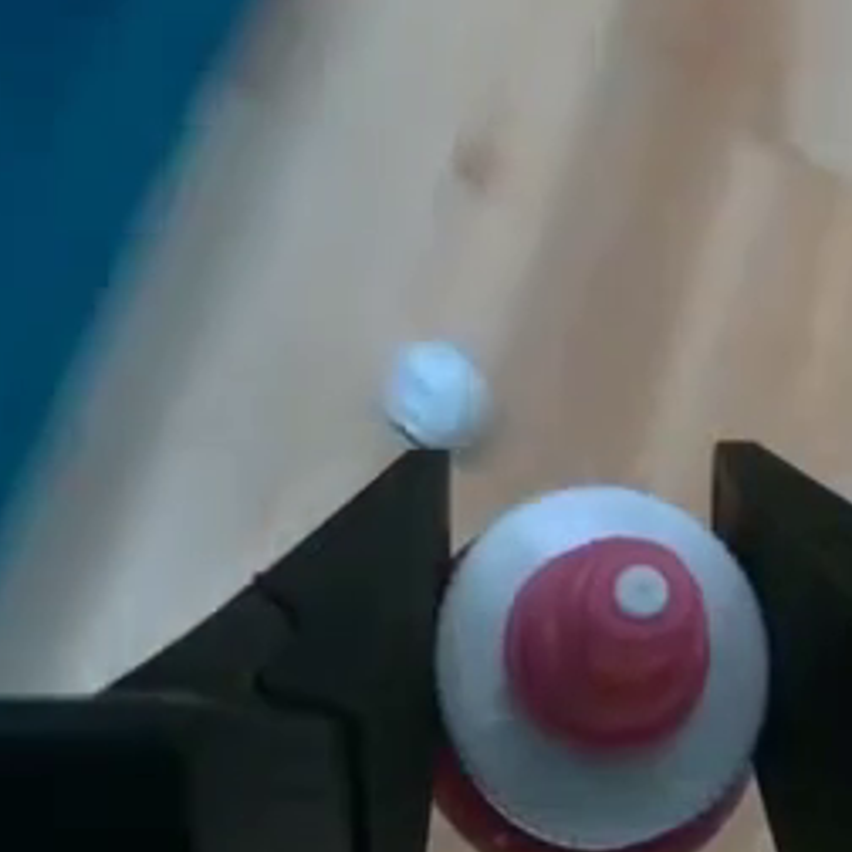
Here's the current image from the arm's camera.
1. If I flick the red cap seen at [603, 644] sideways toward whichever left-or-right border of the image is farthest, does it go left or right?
Left.
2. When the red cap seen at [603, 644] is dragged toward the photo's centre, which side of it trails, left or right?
Right.
